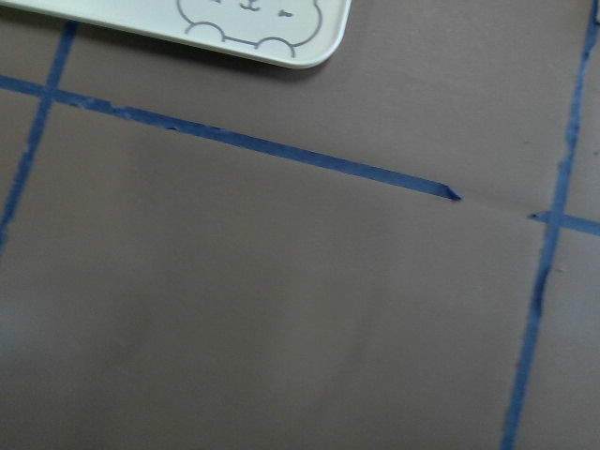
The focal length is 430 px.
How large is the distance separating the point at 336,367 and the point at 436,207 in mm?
141

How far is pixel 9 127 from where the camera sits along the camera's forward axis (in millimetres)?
321

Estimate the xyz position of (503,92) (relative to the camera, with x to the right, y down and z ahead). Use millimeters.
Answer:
(159, -103, 340)

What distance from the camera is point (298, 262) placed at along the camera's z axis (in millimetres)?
323

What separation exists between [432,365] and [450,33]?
0.843 feet

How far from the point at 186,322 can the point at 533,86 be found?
1.060 feet

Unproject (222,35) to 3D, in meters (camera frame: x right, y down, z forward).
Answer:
(-0.060, -0.144, 0.331)

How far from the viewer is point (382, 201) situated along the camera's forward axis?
32.9 cm

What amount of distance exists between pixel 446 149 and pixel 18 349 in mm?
348

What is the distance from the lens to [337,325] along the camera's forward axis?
0.320 m

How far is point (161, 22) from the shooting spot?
0.329 meters

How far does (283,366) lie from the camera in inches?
12.44

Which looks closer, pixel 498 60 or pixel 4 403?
pixel 4 403

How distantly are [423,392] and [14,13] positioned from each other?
420 millimetres

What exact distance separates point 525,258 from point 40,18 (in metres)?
0.412

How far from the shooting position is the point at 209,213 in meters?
0.323

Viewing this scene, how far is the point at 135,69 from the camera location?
1.077 ft

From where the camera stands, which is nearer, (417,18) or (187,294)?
(187,294)

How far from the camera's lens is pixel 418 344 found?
321mm

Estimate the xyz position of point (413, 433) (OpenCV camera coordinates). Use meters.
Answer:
(0.082, 0.153, 0.316)
